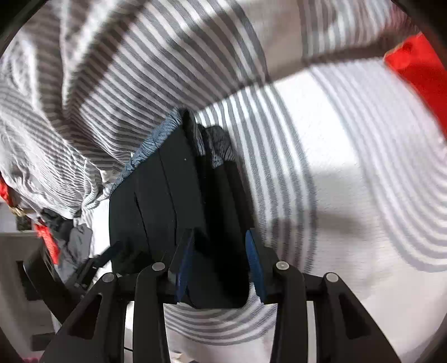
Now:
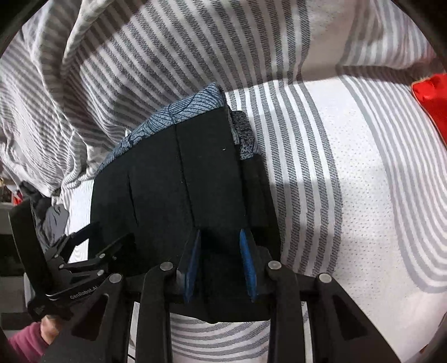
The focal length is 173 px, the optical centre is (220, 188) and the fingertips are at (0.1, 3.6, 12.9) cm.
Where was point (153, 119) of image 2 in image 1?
[144, 146]
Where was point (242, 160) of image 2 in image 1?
[214, 168]
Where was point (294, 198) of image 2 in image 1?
[271, 194]
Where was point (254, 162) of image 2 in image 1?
[224, 169]
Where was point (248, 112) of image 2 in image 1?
[227, 122]
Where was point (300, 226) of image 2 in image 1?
[279, 218]
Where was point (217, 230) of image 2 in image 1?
[203, 230]
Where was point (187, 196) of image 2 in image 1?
[172, 205]
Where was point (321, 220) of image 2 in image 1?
[297, 210]
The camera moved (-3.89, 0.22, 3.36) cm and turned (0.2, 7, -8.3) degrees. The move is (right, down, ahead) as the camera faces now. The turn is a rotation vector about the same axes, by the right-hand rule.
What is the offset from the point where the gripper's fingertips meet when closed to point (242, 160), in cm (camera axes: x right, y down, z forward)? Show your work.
Match in image 1: (214, 168)
Lens distortion: small
With the camera's turn undone = (214, 168) rotated by (-0.2, -7, 8.3) degrees = (196, 166)
Disparity in x = 196 - 242 = -46 px
Pixels from centre = 196 - 220 = -24 px
Depth = (focal length * move right - pixels from centre * move ahead) / disparity = (173 * (-3.89) - (-24) * 3.36) / (-46) = (-672.97 - (-80.64)) / (-46) = -592.33 / (-46) = 12.9 cm
Right of the camera = (x - centre x) * depth / focal length = (242 - 220) * 12.9 / 173 = 1.6 cm
Down from the camera = (y - centre y) * depth / focal length = (160 - 188) * 12.9 / 173 = -2.1 cm
From the fingertips = (right, down, depth) - fingertips = (1.6, -2.1, 12.9) - (0.1, 3.6, 12.9) = (1.5, -5.7, 0.0) cm
Between the fingers? no
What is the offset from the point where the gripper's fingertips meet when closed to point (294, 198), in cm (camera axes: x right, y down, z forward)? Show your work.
Match in image 1: (271, 194)
Lens distortion: too large to triangulate
Estimated depth ≈ 15.4 cm
Right of the camera ≈ 7.0 cm
Down from the camera ≈ 1.0 cm
From the fingertips = (right, down, depth) - fingertips = (7.0, 1.0, 15.4) - (0.1, 3.6, 12.9) = (6.9, -2.6, 2.5) cm
Between the fingers? no
